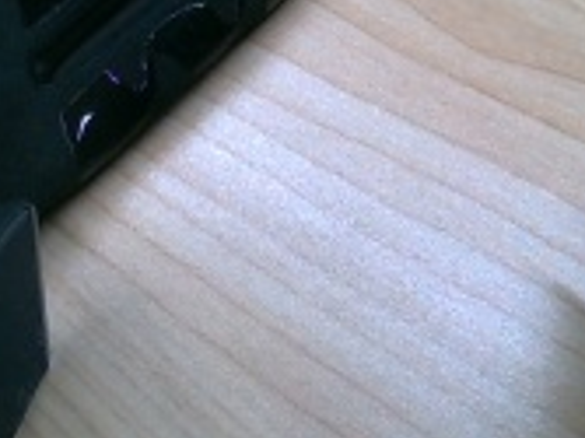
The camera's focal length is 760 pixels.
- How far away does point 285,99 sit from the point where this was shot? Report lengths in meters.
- approx. 0.124 meters
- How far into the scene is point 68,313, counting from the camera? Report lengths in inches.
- approx. 4.2 inches
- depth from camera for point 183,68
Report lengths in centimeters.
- approx. 12.1 centimeters
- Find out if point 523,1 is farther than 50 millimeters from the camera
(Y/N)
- Y
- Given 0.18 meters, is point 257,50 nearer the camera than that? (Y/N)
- Y
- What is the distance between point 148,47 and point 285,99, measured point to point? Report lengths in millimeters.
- approx. 23 millimeters
